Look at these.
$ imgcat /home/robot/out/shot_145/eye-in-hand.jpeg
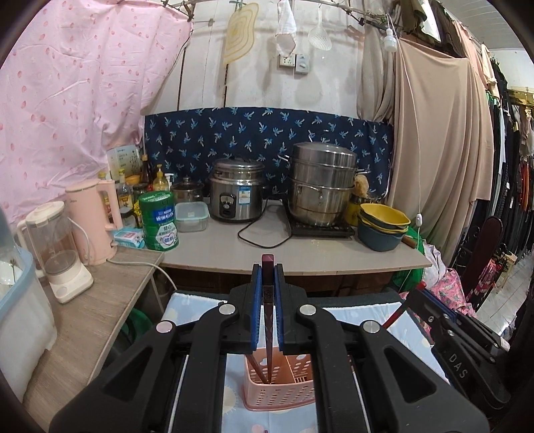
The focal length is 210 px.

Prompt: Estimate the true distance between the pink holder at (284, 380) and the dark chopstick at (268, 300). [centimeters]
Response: Going straight from the pink holder at (284, 380) to the dark chopstick at (268, 300) covers 25.0 centimetres.

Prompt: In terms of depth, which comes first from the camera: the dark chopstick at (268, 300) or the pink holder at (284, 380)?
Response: Of the dark chopstick at (268, 300) and the pink holder at (284, 380), the one in front from the camera's view is the dark chopstick.

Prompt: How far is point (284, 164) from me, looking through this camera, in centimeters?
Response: The camera sees point (284, 164) at a depth of 109.7 centimetres.

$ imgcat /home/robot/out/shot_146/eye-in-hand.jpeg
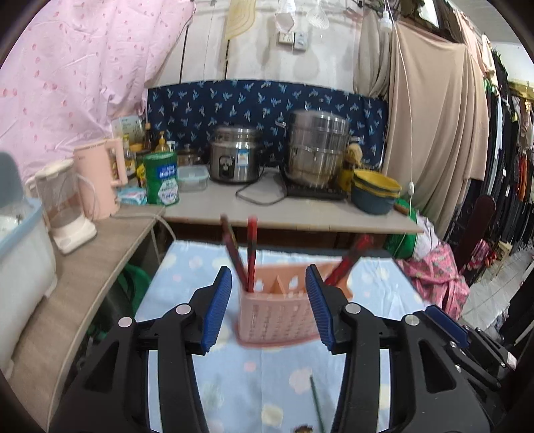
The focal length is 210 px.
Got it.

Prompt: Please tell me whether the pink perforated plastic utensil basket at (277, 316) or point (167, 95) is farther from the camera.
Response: Between point (167, 95) and the pink perforated plastic utensil basket at (277, 316), the one that lies farther from the camera is point (167, 95).

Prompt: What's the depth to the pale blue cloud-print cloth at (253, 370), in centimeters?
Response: In camera coordinates, the pale blue cloud-print cloth at (253, 370) has a depth of 26.2 centimetres.

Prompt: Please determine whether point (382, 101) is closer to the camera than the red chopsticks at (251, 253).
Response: No.

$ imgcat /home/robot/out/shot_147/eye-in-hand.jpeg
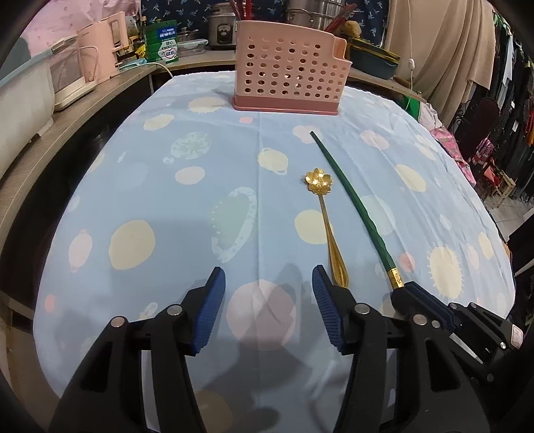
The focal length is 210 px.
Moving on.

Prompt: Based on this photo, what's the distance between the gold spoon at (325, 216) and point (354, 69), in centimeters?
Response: Taking depth into account, the gold spoon at (325, 216) and point (354, 69) are 81.8 centimetres apart.

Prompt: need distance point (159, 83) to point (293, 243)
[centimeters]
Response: The segment joining point (159, 83) and point (293, 243) has a length of 81.6 centimetres.

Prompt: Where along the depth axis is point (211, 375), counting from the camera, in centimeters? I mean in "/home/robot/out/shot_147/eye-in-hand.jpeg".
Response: From where the picture was taken, point (211, 375) is about 9.4 centimetres away.

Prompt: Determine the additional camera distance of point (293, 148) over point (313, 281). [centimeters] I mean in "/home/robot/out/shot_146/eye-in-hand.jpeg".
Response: Relative to point (313, 281), point (293, 148) is further back by 71.6 centimetres.

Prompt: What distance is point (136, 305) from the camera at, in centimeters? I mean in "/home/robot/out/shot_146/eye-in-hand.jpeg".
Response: The camera sees point (136, 305) at a depth of 56.8 centimetres.

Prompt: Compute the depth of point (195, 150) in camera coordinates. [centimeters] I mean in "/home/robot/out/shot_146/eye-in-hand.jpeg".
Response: Point (195, 150) sits 101.7 centimetres from the camera.

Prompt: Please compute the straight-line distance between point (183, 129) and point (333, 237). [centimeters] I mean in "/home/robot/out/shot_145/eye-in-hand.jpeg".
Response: Point (183, 129) and point (333, 237) are 93.6 centimetres apart.

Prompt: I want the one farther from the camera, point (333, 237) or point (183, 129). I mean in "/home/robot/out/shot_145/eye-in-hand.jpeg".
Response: Between point (333, 237) and point (183, 129), the more distant from the lens is point (183, 129).

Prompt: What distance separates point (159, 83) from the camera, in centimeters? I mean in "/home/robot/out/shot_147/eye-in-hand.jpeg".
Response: The depth of point (159, 83) is 59.0 centimetres.

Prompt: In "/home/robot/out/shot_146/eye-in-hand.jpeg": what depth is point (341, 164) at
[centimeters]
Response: Measured from the camera, point (341, 164) is 84.8 centimetres away.

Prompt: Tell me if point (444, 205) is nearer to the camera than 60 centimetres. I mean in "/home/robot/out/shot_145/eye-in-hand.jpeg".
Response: No.

